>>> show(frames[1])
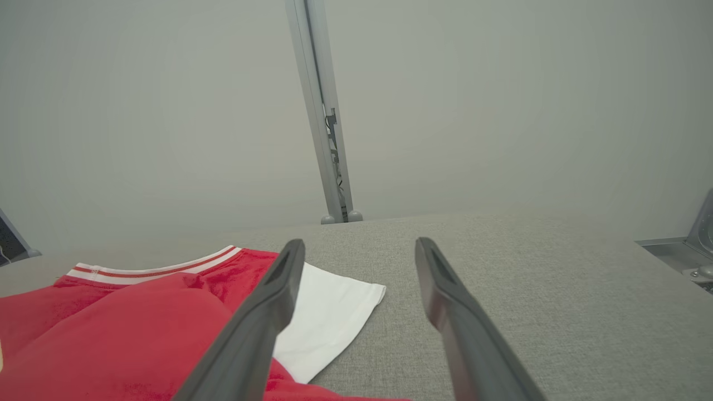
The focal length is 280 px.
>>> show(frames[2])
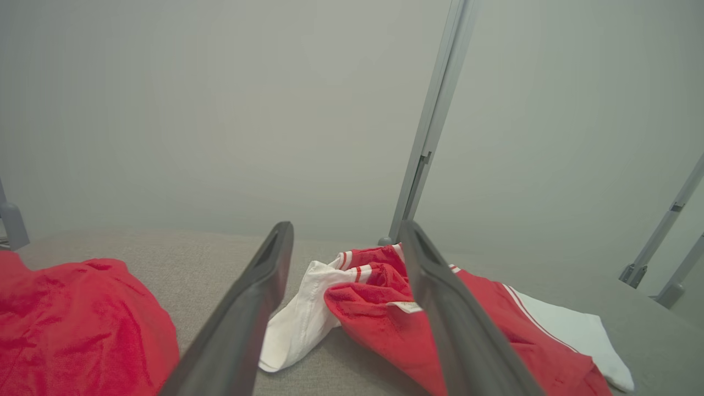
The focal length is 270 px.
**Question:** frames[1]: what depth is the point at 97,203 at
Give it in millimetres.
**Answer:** 717 mm.

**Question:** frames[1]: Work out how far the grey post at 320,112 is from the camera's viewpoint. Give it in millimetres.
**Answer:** 608 mm.

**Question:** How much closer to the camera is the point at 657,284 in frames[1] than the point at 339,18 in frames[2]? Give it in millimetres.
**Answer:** 309 mm.

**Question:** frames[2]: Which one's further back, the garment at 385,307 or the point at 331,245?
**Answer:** The point at 331,245.

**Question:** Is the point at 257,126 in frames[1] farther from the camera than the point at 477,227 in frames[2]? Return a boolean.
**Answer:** False

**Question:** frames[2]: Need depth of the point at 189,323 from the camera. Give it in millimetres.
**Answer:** 247 mm.

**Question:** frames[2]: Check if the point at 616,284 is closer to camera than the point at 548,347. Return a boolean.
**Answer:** False

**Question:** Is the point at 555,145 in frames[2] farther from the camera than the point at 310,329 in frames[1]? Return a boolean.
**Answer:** True

